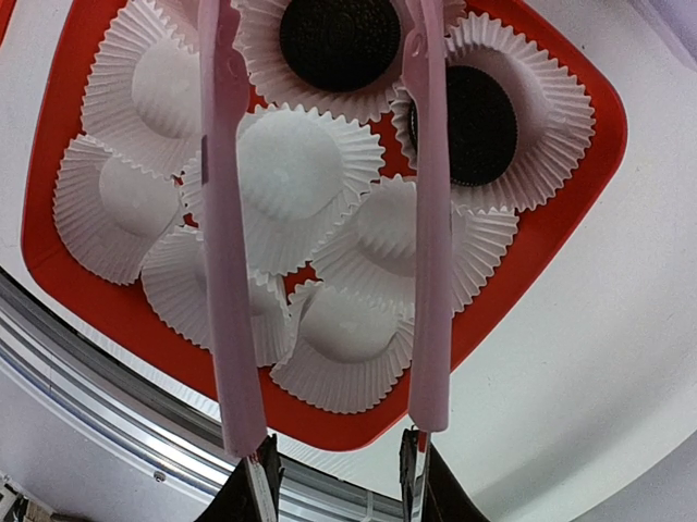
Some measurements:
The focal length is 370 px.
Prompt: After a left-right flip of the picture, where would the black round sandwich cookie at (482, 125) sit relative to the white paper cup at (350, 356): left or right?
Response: left

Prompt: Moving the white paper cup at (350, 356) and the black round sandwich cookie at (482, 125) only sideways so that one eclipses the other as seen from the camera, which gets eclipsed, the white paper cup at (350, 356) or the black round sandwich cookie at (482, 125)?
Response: the white paper cup

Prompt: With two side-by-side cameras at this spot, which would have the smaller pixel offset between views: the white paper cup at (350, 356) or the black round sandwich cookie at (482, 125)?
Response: the white paper cup

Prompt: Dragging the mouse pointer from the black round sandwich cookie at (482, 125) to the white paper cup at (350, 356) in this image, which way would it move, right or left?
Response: left

